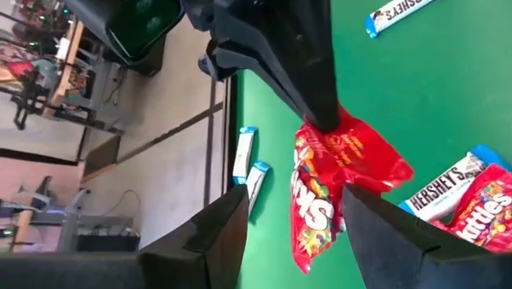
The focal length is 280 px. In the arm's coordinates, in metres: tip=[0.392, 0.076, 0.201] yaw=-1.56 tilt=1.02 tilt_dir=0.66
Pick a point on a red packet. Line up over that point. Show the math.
Red packet: at (346, 156)
Where the gripper would land: (318, 202)
Error right in the image ≈ 0.011 m
Error up in the image ≈ 0.021 m
Image right, in the arm's axes = (cos(yaw), sin(yaw)) = (cos(-1.56), sin(-1.56)) = (0.011, -1.000)
Image up, in the arm's axes = (-sin(yaw), cos(yaw)) = (1.000, 0.011)
Move = error right · image right + error up · image up = 0.011 · (0.011, -1.000) + 0.021 · (1.000, 0.011) = (0.021, -0.011) m
New position = tip + move = (0.392, 0.076) + (0.021, -0.011) = (0.413, 0.065) m
Distance to move = √(0.021² + (-0.011)²) = 0.024 m
Already lined up (within 0.02 m)? 0.024 ≥ 0.02, so no
